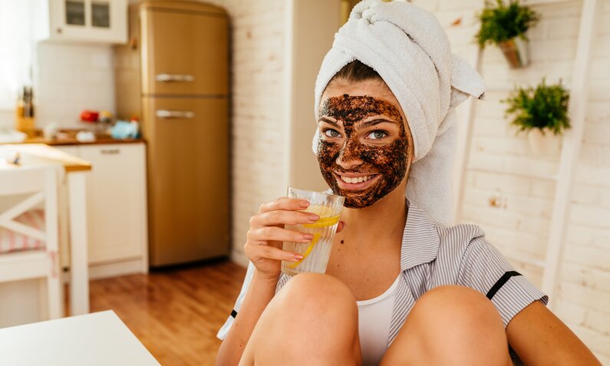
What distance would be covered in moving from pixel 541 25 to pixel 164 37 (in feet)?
7.62

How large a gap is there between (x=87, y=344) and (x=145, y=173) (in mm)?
2964

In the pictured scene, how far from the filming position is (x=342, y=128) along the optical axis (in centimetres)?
112

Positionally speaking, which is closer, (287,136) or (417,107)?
(417,107)

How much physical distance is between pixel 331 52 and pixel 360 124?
18cm

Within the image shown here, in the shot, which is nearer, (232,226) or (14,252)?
(14,252)

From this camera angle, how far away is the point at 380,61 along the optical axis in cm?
107

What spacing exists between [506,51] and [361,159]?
1521mm

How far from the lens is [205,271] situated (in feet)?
12.7

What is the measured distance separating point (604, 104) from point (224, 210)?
2.66 m

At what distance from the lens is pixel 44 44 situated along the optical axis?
3.84 metres

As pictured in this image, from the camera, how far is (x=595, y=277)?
2217 mm

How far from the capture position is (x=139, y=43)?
3.64 metres

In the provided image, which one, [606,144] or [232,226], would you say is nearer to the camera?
[606,144]

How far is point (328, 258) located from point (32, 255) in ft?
5.03

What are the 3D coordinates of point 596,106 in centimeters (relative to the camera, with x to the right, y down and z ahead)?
(115, -30, 216)

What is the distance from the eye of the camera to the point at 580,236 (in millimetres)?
2254

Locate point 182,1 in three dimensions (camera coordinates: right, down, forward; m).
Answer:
(-0.82, -1.21, 3.64)

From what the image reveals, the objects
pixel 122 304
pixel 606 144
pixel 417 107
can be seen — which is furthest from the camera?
pixel 122 304

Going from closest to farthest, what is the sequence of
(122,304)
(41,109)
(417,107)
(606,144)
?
(417,107) → (606,144) → (122,304) → (41,109)

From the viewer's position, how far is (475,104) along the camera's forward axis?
8.22 feet

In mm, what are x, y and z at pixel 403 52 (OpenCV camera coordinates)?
(194, -255, 1069)

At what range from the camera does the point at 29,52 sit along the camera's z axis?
12.5 feet
